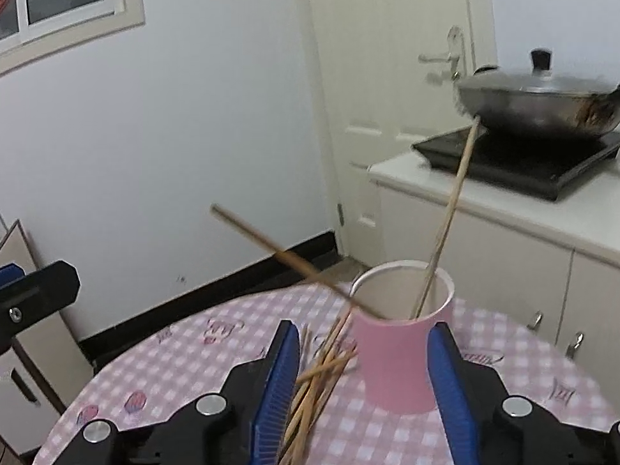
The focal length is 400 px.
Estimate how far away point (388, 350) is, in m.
0.279
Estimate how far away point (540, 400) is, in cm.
29.7
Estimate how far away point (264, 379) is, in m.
0.088
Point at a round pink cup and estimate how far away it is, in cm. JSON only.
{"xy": [393, 346], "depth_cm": 27.5}
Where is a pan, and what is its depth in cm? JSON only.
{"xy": [541, 104], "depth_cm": 50.4}
